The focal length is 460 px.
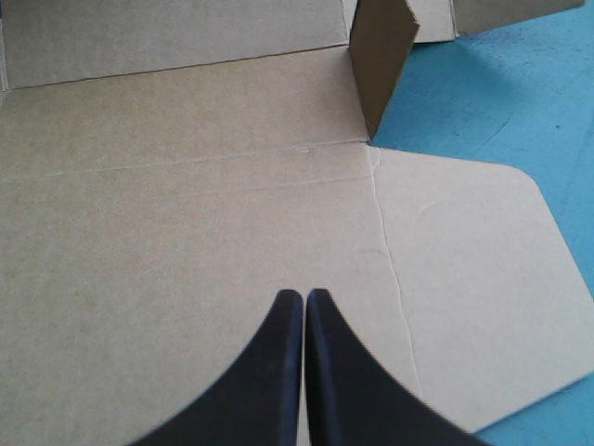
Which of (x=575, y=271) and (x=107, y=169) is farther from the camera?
(x=107, y=169)

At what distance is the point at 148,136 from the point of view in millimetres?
332

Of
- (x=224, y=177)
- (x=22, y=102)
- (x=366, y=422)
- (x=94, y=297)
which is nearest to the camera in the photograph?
(x=366, y=422)

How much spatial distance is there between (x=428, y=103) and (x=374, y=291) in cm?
16.4

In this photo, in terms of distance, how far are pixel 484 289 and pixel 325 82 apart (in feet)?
0.648

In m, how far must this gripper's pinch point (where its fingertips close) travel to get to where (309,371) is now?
0.024

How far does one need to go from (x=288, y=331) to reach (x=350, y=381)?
2.1 cm

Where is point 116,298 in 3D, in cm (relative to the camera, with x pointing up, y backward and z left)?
(-5.4, -25.6, 9.9)

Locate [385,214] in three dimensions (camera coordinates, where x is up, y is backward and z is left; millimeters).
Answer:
(-8, -287, -56)

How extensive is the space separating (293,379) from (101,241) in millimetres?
232

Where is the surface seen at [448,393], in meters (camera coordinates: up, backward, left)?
(-0.093, -0.223, -0.074)

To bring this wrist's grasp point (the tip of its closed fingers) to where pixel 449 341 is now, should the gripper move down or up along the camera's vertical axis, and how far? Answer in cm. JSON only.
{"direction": "down", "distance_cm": 4.0}

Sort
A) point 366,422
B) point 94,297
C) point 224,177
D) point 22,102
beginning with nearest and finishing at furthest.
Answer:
1. point 366,422
2. point 94,297
3. point 224,177
4. point 22,102

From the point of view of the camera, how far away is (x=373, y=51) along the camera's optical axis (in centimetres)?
31.9

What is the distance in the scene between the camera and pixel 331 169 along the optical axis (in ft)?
1.017

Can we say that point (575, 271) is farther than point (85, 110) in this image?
No

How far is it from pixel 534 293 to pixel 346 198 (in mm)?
118

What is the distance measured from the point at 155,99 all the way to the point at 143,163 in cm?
6.6

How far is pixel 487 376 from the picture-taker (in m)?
0.228

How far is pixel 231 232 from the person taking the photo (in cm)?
28.1

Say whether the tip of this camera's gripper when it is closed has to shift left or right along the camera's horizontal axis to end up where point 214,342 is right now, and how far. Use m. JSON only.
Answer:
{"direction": "left", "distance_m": 0.044}

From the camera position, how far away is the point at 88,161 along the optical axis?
12.54 inches

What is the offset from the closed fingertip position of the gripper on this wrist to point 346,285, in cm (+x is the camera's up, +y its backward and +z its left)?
(-1.5, -13.6, -2.7)

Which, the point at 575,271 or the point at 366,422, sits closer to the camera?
the point at 366,422

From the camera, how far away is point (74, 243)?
27.8 cm

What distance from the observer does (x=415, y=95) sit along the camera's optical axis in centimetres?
35.4

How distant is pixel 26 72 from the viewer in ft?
1.240
